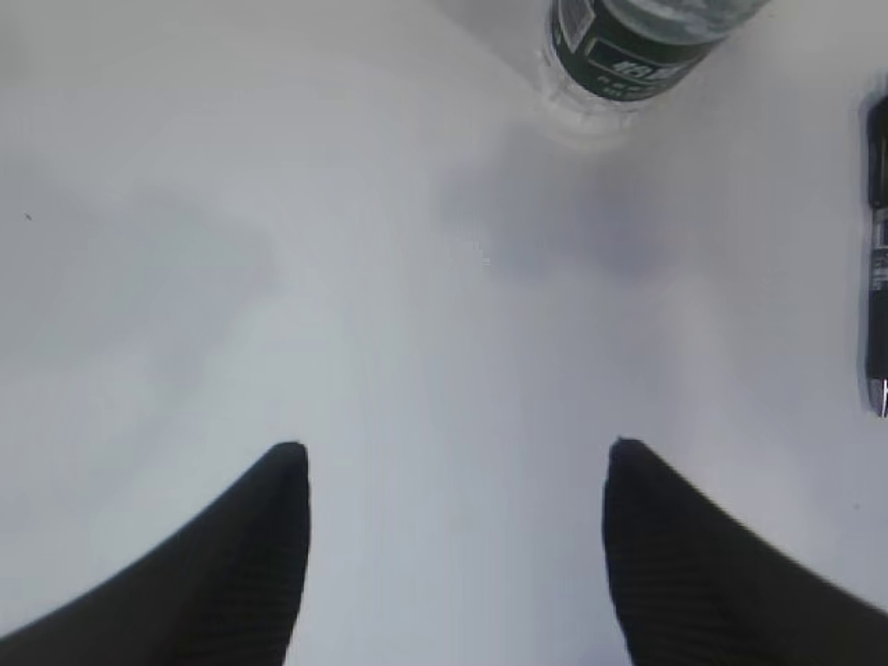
Q: the bottle less than 40 centimetres from the end effector fingertips
Write 1 for yes and 0 for no.
A: 1
Q: Estimate the left/right move needed to align the gripper with the pen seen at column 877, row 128. Report lengths in cm. Round it.
A: Right 17 centimetres.
Q: Camera distance of the pen, in cm? Round it.
A: 28 centimetres.
